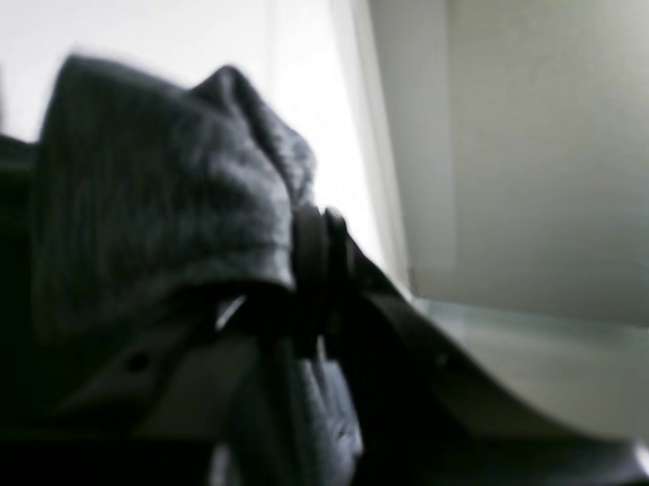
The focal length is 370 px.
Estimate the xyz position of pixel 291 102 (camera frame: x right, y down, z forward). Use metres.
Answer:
(-0.034, -0.143, 0.375)

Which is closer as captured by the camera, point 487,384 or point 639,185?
point 487,384

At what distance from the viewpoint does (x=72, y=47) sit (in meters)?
0.19

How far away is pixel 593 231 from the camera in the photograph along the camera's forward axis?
625 millimetres

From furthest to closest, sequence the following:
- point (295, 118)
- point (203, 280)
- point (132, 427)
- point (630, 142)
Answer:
point (630, 142), point (295, 118), point (203, 280), point (132, 427)

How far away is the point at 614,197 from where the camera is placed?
58.0 cm

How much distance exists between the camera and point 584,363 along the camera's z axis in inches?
29.95

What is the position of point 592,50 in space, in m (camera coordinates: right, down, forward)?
(0.328, -0.237, 0.475)

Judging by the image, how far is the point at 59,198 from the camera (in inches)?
3.93

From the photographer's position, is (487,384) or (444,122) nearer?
(487,384)

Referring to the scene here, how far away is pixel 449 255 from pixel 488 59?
0.37 m

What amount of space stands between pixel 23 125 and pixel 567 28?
57.2 centimetres

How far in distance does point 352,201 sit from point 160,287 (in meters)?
0.45

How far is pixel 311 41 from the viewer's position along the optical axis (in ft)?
1.32

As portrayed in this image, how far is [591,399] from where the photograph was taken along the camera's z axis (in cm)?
72.2

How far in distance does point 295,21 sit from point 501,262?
575mm

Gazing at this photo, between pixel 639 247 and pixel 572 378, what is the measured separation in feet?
0.96

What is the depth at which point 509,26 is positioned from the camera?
1.597 feet

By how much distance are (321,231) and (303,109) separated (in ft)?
1.08

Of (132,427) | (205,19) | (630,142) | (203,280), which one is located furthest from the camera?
(630,142)

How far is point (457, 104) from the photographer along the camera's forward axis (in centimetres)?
57.0

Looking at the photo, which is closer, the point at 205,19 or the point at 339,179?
the point at 205,19

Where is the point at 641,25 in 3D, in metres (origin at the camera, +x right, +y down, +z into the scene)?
(0.361, -0.249, 0.442)
